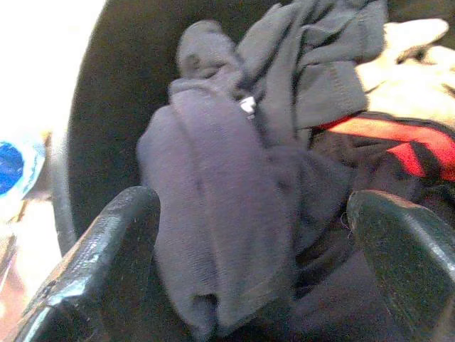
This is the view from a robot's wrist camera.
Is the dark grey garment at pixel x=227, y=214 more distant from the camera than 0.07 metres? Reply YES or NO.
YES

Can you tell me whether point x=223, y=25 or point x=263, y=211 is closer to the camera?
point x=263, y=211

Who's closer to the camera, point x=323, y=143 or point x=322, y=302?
point x=322, y=302

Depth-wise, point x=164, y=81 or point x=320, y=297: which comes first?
point x=320, y=297

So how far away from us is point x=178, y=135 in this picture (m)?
0.168 metres

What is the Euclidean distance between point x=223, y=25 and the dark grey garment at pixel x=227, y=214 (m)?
0.155 metres

